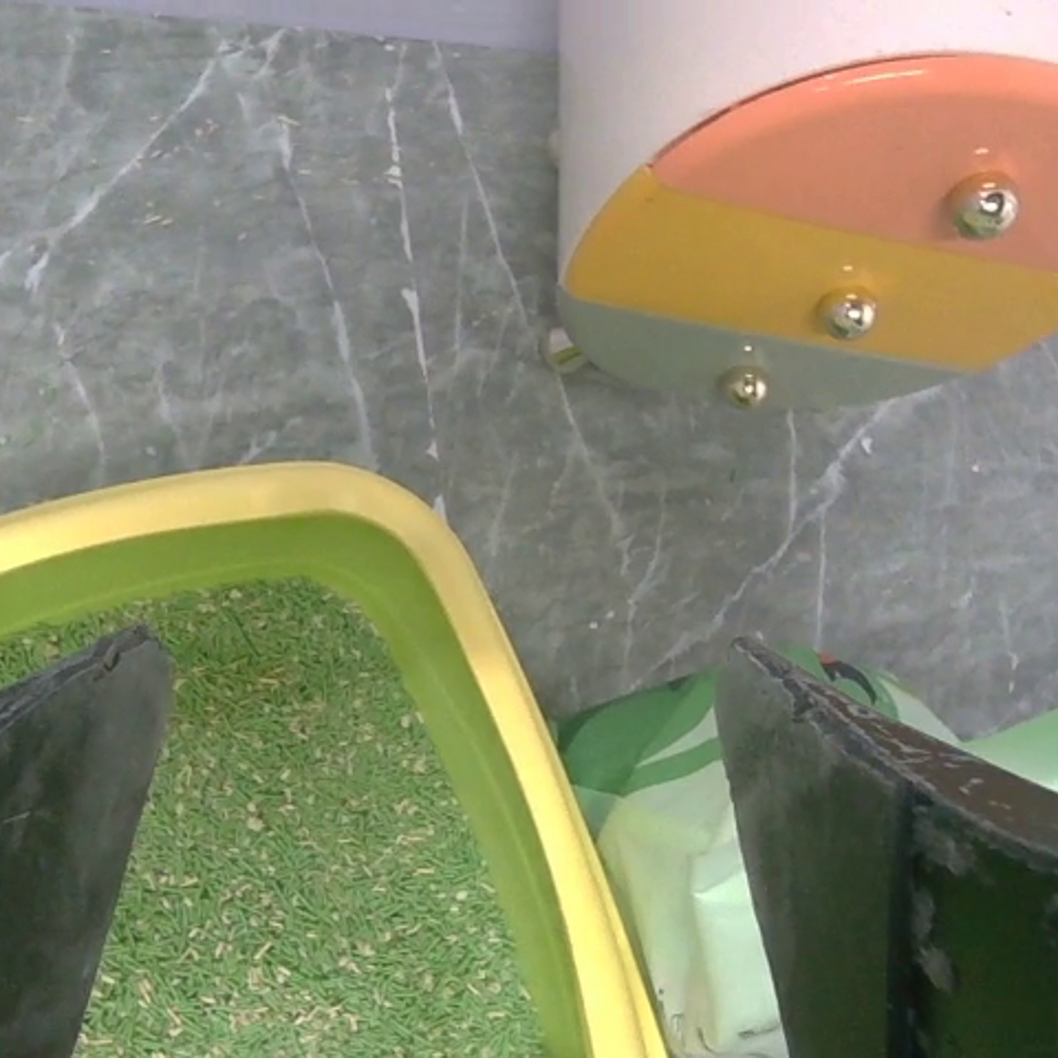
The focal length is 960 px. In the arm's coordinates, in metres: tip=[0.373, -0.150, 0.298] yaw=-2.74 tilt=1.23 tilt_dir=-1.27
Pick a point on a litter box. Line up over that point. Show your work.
Litter box: pixel (87, 552)
Going straight down, the gripper lands at: (279, 775)
Offset right in the image ≈ -0.072 m
Offset up in the image ≈ 0.052 m
Image right, in the arm's axes = (cos(yaw), sin(yaw)) = (cos(-2.74), sin(-2.74)) = (-0.920, -0.391)
Image up, in the arm's axes = (-sin(yaw), cos(yaw)) = (0.391, -0.920)
Move = offset right × image right + offset up × image up = -0.072 × (-0.920, -0.391) + 0.052 × (0.391, -0.920) = (0.087, -0.020) m
Goal = tip + move = (0.373, -0.150) + (0.087, -0.020) = (0.460, -0.170) m
Length of the move = √(0.087² + (-0.020)²) = 0.089 m
Lined up already (within 0.02 m)? 0.089 ≥ 0.02, so no
